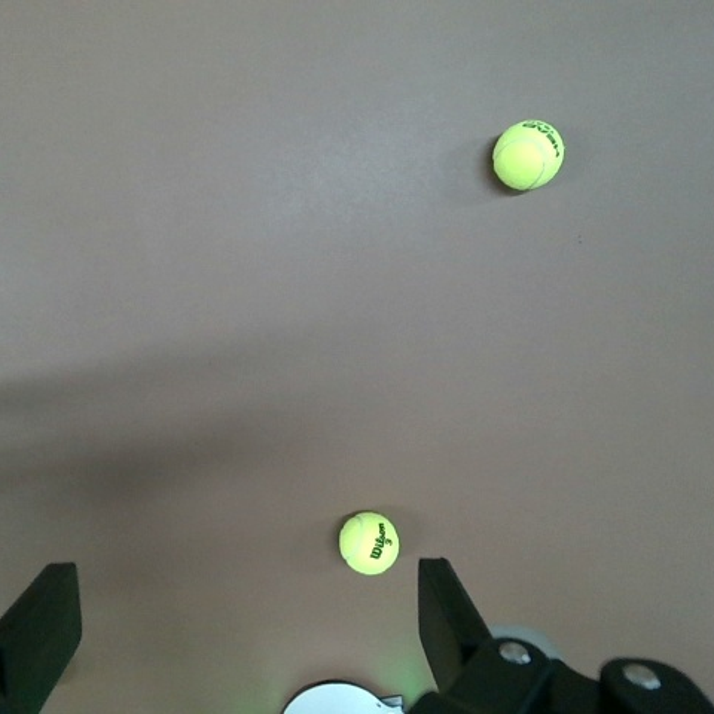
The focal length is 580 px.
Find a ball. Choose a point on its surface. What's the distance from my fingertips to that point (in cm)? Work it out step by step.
Where the fingertips would meet: at (249, 569), depth ≈ 16.4 cm
Ball: at (530, 148), depth ≈ 55.6 cm
Ahead = object depth − fingertip depth = 55.6 − 16.4 = 39.2 cm
Right of the fingertips ≈ 24.7 cm
Down from the fingertips ≈ -26.6 cm
Distance = √(ahead² + right² + down²) = √(39.2² + 24.7² + (-26.6)²) = 53.4 cm
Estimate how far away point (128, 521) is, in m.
0.693
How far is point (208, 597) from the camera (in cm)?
71.4
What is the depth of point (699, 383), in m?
0.660
